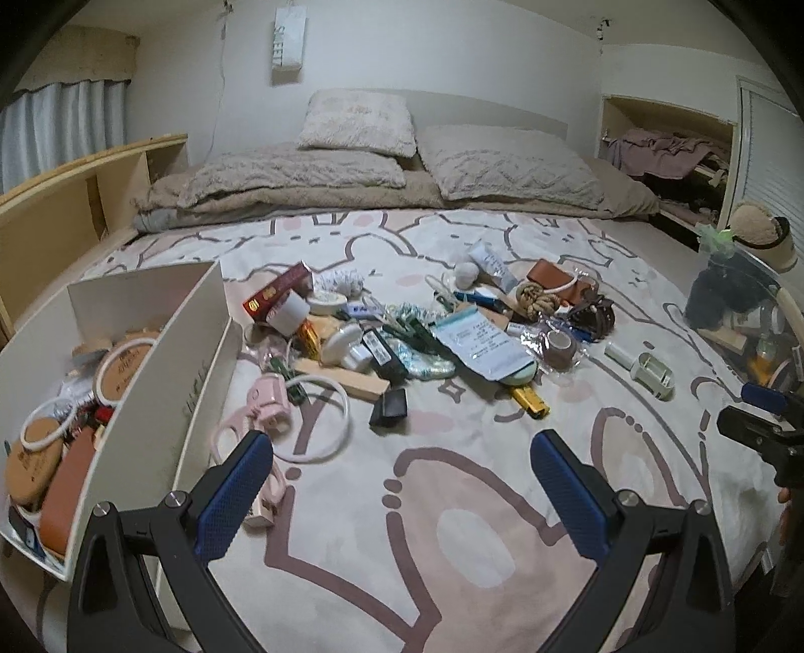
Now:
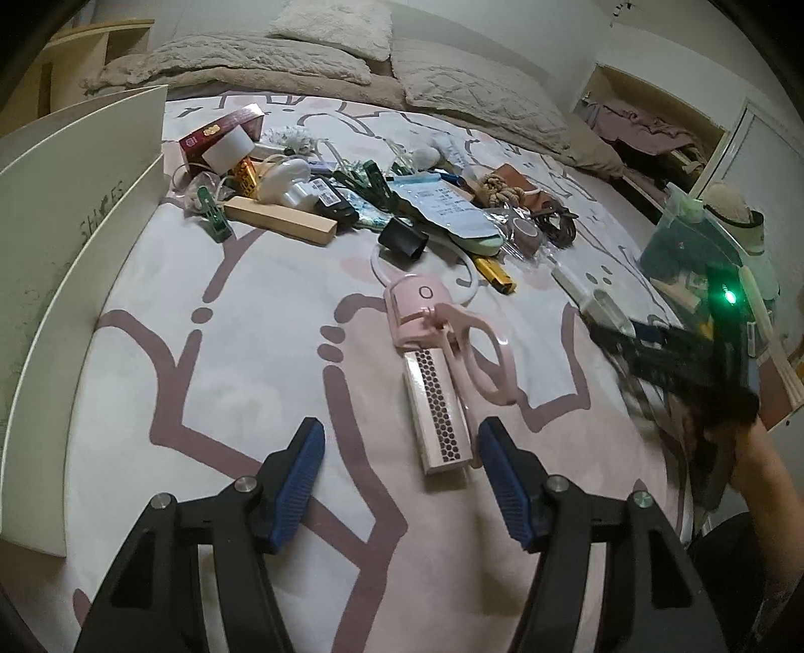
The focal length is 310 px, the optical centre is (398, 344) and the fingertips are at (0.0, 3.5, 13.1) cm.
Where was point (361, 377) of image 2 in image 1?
[415, 519]
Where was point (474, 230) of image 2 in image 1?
[508, 365]
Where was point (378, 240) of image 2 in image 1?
[425, 393]
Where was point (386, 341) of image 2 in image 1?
[433, 487]
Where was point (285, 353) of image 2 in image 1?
[357, 502]
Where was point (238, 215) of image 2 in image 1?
[308, 378]
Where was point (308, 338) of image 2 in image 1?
[374, 490]
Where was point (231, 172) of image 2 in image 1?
[294, 333]
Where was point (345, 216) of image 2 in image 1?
[397, 374]
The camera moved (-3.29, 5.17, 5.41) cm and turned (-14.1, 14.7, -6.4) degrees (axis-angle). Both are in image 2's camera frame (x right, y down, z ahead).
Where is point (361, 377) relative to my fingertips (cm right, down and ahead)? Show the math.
Same point in image 1: (415, 519)
Lens distortion: too large to triangulate
Estimated depth: about 15.3 cm
Right of the camera = (x - centre x) * depth / focal length = (361 - 398) * 15.3 / 310 = -1.8 cm
Down from the camera = (y - centre y) * depth / focal length = (377 - 344) * 15.3 / 310 = 1.6 cm
From the fingertips = (right, down, depth) - fingertips = (-1.8, 1.6, 15.3) - (0.0, 3.5, 13.1) = (-1.8, -1.9, 2.2) cm
Would the fingertips close on that exact spot? no
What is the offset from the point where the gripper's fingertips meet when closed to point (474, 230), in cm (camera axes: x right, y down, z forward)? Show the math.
Same point in image 1: (508, 365)
Lens distortion: too large to triangulate
Estimated depth: about 24.2 cm
Right of the camera: about 6.4 cm
Down from the camera: about -9.6 cm
From the fingertips = (right, down, depth) - fingertips = (6.4, -9.6, 24.2) - (0.0, 3.5, 13.1) = (6.4, -13.1, 11.1) cm
Would the fingertips close on that exact spot? no
